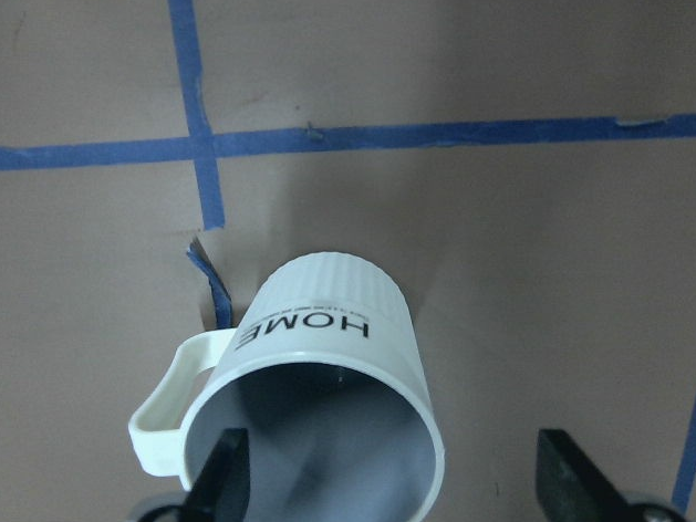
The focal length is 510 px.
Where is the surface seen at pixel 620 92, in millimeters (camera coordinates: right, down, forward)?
(113, -70, 212)

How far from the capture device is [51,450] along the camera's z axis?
0.942 feet

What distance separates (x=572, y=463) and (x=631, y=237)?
0.472 feet

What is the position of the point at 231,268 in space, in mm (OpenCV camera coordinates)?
(-55, 3, 245)

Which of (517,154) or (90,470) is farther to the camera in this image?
(90,470)

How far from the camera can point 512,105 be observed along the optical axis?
215 millimetres

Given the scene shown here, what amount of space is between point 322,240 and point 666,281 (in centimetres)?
16.3

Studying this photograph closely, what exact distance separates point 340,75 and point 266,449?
0.159m

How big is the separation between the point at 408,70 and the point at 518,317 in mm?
127

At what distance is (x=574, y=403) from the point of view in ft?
0.868

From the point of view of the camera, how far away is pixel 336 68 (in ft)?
0.698

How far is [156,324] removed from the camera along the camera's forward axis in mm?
257

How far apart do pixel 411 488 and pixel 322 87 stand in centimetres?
16.0

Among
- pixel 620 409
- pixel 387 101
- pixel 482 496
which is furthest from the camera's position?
pixel 482 496

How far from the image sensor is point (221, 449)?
0.134m

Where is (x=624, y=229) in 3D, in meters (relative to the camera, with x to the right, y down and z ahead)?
(0.125, -0.014, 0.232)

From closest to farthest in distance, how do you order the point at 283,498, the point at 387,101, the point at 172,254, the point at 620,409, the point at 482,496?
the point at 283,498, the point at 387,101, the point at 172,254, the point at 620,409, the point at 482,496

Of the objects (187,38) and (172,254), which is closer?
(187,38)

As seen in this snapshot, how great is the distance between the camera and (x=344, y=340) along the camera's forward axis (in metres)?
0.160

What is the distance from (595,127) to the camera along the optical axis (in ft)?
0.712

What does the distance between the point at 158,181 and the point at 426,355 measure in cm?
15.2

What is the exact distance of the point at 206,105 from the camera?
0.220 meters

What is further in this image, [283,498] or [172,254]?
[172,254]
